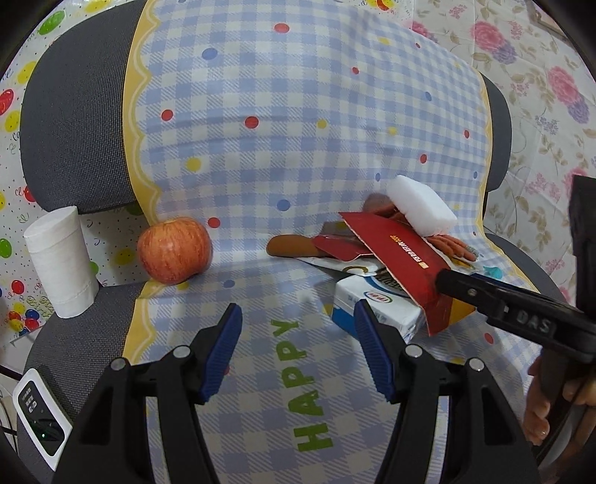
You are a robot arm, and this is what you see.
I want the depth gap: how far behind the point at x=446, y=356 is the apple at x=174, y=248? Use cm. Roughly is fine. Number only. 4
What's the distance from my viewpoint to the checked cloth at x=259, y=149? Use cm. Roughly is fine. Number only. 21
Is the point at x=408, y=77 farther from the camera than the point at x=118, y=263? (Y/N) N
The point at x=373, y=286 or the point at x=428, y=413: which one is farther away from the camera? point at x=373, y=286
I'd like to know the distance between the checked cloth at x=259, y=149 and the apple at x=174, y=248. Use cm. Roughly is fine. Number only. 13
